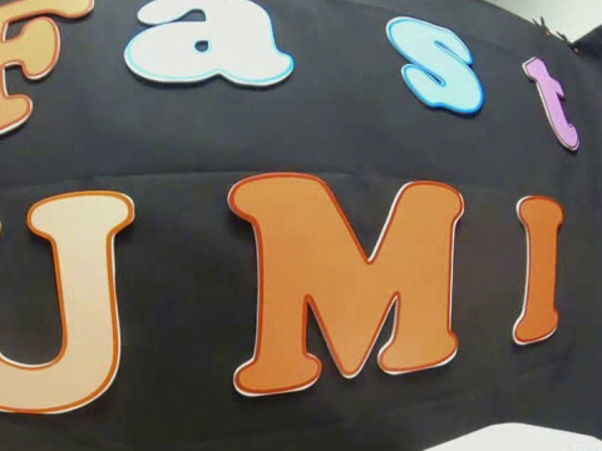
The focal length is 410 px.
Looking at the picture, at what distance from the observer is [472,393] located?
54.7 cm

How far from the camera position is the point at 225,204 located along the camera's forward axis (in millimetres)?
458

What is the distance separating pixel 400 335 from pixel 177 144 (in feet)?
1.29

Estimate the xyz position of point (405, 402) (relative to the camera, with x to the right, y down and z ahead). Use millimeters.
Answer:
(160, 266, 499)

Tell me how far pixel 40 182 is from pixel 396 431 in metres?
0.59

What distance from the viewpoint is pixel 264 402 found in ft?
1.43

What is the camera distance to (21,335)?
35.0 centimetres

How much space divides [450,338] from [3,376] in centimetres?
59.9

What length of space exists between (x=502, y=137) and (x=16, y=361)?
0.85 metres

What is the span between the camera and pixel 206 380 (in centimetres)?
41.6

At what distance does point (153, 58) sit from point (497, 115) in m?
0.59

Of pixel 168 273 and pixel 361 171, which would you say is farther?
pixel 361 171

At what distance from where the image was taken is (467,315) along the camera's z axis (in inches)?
22.11

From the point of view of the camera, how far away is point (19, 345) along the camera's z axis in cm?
34.6

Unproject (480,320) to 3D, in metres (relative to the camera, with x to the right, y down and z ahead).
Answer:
(0.289, 0.147, 0.571)

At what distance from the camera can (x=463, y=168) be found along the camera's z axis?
610 mm

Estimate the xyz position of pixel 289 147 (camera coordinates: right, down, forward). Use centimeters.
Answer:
(-1.1, -11.2, 49.9)

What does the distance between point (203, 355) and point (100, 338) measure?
4.72 inches

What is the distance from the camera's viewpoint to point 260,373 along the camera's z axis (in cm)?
43.7

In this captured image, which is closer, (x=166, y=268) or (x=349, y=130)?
(x=166, y=268)

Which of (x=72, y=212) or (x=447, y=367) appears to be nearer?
(x=72, y=212)
